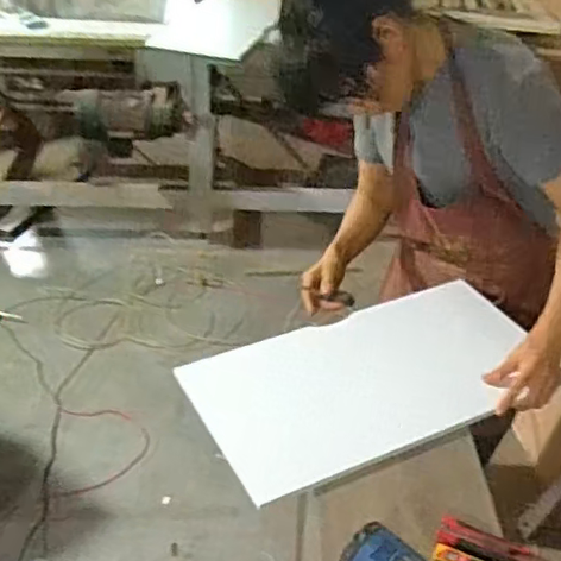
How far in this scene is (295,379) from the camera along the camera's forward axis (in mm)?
1201

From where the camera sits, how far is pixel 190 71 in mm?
2801

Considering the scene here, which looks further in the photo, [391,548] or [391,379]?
[391,379]

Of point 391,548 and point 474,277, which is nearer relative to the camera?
point 391,548

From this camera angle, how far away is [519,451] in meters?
2.03

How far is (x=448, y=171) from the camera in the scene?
1.30 meters

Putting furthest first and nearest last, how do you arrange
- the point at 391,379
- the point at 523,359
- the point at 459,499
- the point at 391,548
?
the point at 391,379 > the point at 523,359 > the point at 459,499 > the point at 391,548

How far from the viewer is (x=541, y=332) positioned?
3.652 feet

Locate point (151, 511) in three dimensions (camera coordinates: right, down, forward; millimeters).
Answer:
(-340, 609, 1841)

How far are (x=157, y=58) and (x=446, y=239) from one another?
1.69 meters

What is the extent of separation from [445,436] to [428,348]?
0.984ft

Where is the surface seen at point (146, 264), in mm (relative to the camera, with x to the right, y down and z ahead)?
(-533, -55, 2939)

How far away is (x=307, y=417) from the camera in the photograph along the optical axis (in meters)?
1.18

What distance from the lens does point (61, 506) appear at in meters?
1.79

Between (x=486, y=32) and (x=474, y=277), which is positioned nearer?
(x=486, y=32)

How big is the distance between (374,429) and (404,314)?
0.22 metres

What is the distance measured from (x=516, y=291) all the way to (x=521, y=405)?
11.56 inches

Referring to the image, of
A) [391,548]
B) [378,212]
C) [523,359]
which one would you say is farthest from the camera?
[378,212]

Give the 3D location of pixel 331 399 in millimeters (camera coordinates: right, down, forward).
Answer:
(86, 204, 1207)

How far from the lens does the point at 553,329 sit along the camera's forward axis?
110.9cm

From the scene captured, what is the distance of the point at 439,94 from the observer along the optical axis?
49.95 inches

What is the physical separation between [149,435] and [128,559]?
454 millimetres

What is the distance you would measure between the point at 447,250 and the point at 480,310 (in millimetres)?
135
